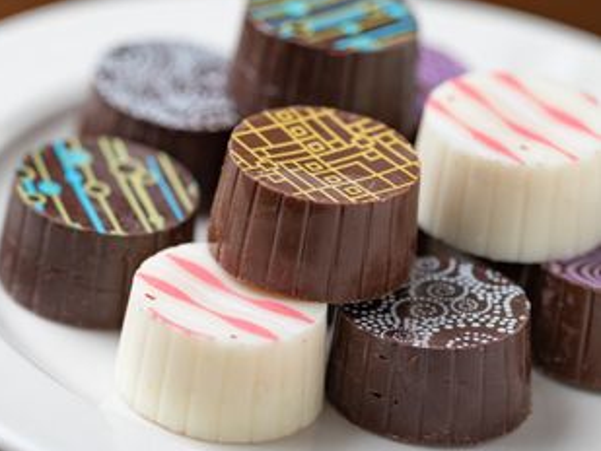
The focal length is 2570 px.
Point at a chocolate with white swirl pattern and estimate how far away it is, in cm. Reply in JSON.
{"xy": [446, 306], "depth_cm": 37.9}
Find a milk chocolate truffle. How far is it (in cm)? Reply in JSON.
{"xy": [318, 205], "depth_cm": 36.8}
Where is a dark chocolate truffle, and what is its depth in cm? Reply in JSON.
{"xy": [436, 356], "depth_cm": 36.9}
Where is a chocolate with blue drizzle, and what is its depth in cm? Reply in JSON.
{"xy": [90, 226], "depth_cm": 39.0}
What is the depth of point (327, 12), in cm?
42.4
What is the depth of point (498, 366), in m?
0.37
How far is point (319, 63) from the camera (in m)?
0.41
